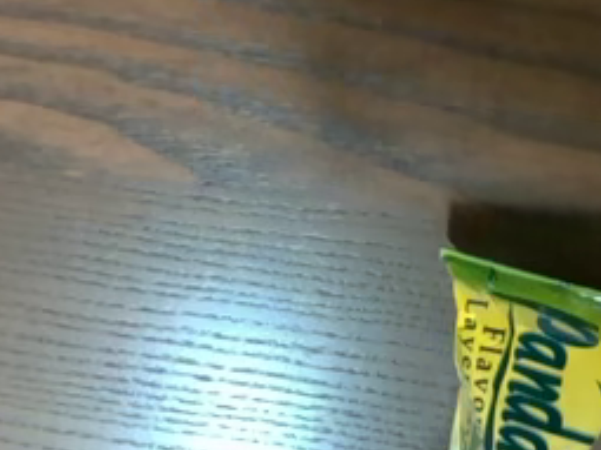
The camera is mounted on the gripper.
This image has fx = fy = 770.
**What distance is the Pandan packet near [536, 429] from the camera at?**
The camera is 15.8 cm from the Pandan packet near [536, 429].

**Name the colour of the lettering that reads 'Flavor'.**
Dark green or black

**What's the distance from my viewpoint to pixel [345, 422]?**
Estimated at 20.2 cm.

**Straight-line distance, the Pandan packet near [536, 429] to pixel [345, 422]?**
approx 5.9 cm

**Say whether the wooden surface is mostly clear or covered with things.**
The wooden surface is mostly clear.

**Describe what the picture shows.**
A yellow and green packet with printed lettering sits at the lower right of a dark wood-grain surface, with a bright patch of reflected light at the bottom.

